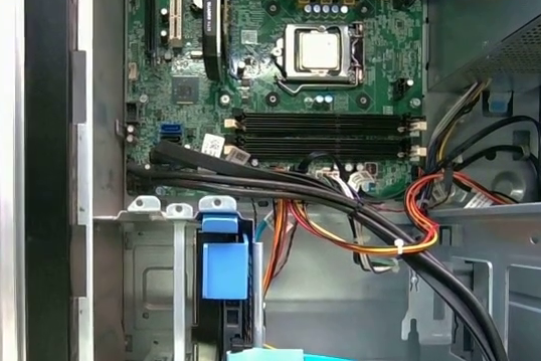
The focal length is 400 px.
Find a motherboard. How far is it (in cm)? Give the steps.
Location: (247, 76)
Opposite edges: (127, 91), (422, 93)
Apparent size = sqrt((422 - 127)^2 + (93 - 91)^2) = 295 px
Real size: about 24.3 cm
Depth = focal length * real size / apparent size = 400 * 24.3 / 295 = 32.9 cm
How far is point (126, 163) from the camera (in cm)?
32.1
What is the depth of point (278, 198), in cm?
26.1
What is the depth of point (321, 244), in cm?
34.5
